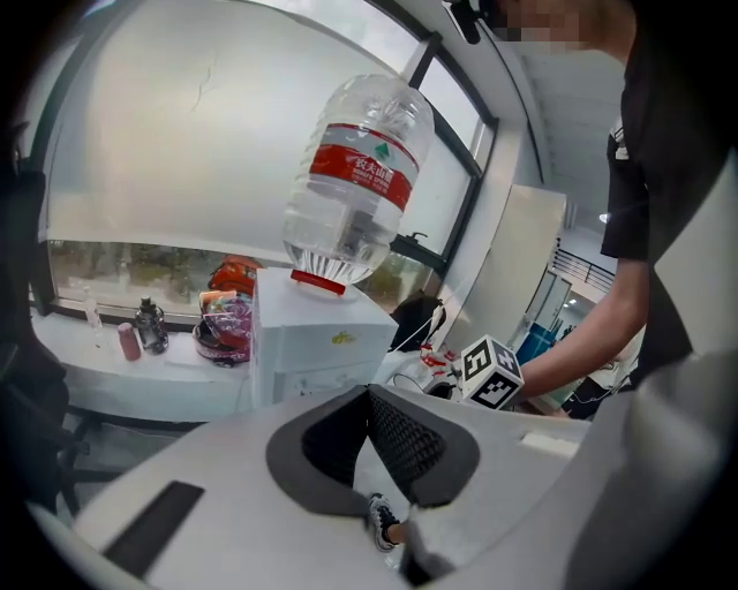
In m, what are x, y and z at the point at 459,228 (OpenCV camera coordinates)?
(0.744, -0.540, 1.268)

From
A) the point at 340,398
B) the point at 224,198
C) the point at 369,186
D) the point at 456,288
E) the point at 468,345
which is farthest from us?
the point at 456,288

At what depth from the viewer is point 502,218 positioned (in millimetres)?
1050

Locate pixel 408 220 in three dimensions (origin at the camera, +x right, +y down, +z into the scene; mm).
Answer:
(260, -473, 1039)

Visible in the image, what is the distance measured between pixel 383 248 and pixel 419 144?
0.224 m

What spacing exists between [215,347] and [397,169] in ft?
2.553

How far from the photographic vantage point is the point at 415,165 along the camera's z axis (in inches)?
11.19

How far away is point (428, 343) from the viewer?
48.52 inches

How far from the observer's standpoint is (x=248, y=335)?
55.4 centimetres

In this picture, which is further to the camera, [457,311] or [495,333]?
[457,311]

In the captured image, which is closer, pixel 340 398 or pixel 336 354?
pixel 340 398

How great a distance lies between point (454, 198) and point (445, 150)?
0.368 metres

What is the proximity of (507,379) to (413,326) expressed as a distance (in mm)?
906

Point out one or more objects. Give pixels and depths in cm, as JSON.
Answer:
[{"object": "dispenser", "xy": [317, 347], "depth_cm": 29.3}]

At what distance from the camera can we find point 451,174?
103.4cm

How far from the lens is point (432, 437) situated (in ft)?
0.167

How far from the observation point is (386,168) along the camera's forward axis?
0.253 m

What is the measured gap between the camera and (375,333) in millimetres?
367
